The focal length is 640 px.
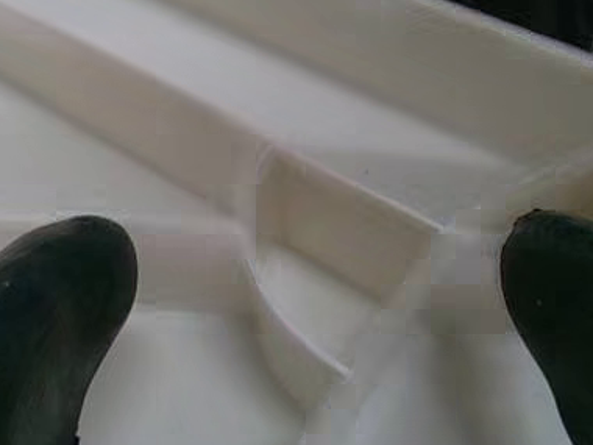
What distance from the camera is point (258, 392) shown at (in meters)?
0.110

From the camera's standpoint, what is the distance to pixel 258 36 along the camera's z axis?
0.165 metres

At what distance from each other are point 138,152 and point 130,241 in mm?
51

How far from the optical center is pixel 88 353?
0.273 feet

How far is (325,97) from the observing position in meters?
0.153

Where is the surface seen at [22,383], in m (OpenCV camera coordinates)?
(-0.028, 0.017, 0.065)

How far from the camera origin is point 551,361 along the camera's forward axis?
0.097m

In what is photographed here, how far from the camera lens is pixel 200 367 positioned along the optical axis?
11.3 cm

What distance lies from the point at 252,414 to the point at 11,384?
2.06 inches

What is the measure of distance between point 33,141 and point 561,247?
0.389 feet

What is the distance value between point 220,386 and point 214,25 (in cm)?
10.0

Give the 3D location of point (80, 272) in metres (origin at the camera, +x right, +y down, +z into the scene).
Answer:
(-0.028, 0.006, 0.082)

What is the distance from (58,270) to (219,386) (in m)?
0.044

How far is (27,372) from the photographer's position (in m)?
0.066

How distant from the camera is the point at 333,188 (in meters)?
0.123

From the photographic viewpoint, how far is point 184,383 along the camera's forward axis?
0.365ft

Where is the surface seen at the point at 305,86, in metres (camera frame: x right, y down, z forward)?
(0.002, -0.033, 0.155)

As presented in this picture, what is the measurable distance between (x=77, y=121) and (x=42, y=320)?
0.312 ft
